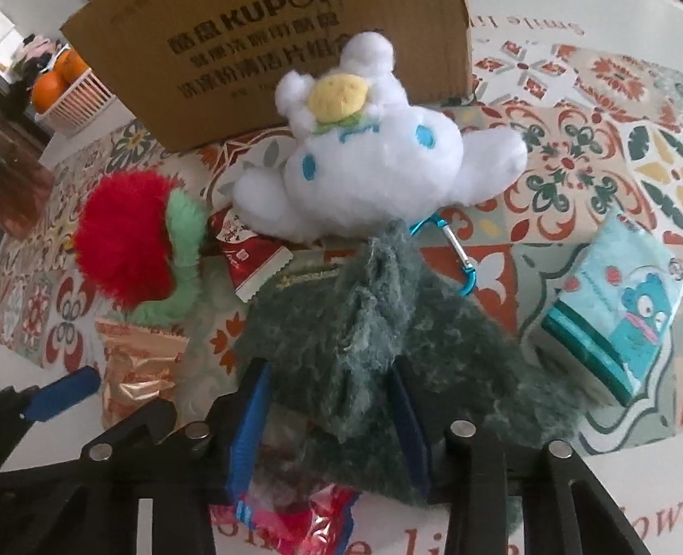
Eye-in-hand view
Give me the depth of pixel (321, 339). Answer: Estimated at 113 mm.
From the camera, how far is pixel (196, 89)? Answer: Depth: 179 mm.
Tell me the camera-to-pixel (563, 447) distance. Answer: 63 mm or so.
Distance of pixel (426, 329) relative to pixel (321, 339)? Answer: Somewhere around 44 mm.
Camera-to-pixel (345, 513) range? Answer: The camera is 111 mm from pixel (345, 513).
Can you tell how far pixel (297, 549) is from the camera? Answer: 99 mm from the camera.
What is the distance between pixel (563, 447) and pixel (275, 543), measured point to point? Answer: Close to 108 mm.
